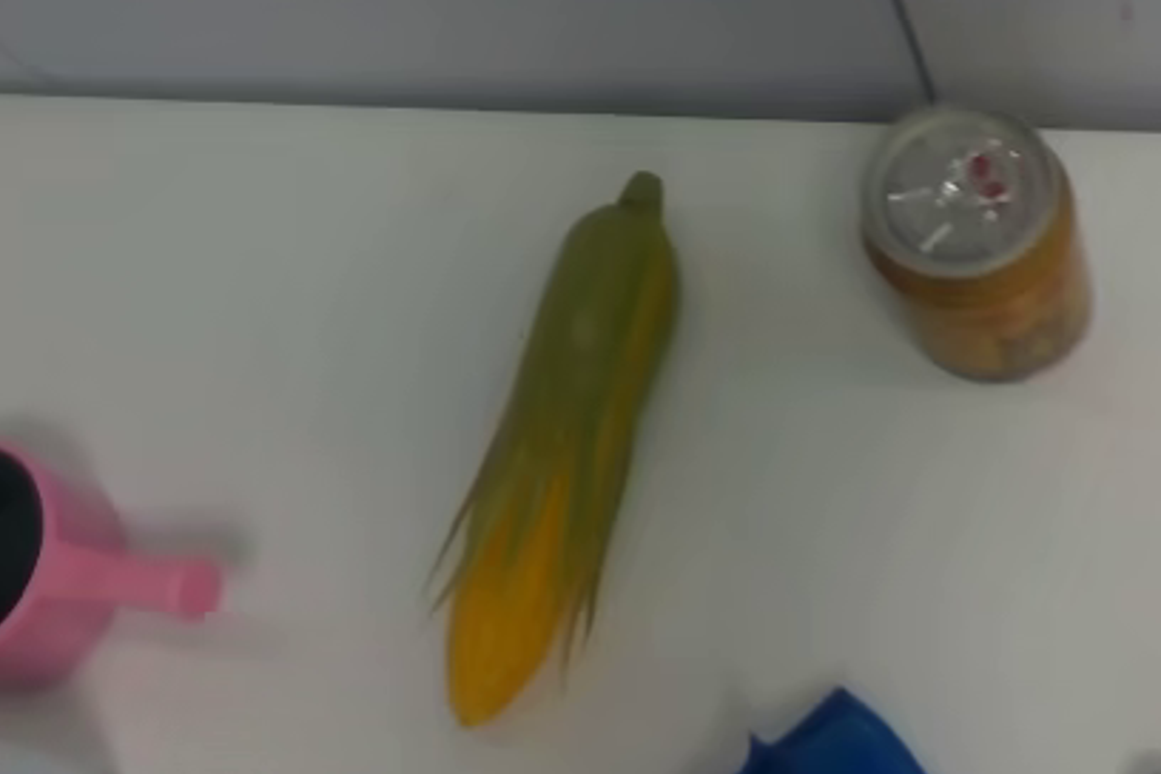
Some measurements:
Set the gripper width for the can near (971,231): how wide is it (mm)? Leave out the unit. 60
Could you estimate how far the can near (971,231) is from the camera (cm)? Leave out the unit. 51.3
